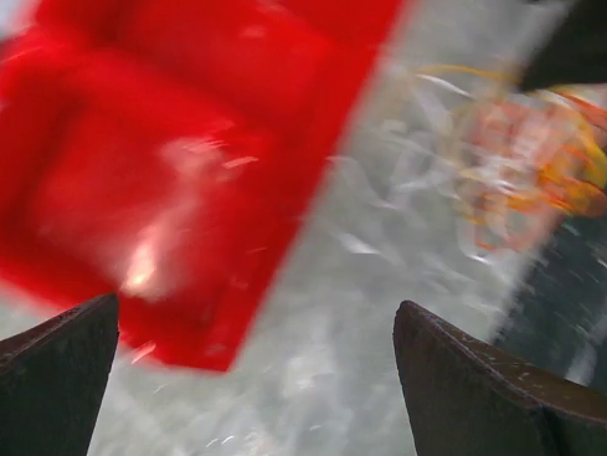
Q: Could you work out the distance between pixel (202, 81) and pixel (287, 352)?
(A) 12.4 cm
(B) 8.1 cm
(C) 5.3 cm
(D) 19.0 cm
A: (D) 19.0 cm
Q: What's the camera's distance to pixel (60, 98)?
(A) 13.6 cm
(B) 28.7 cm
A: (B) 28.7 cm
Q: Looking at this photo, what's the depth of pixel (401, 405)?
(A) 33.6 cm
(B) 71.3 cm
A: (A) 33.6 cm
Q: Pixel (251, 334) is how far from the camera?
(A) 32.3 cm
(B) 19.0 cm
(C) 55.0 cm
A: (A) 32.3 cm
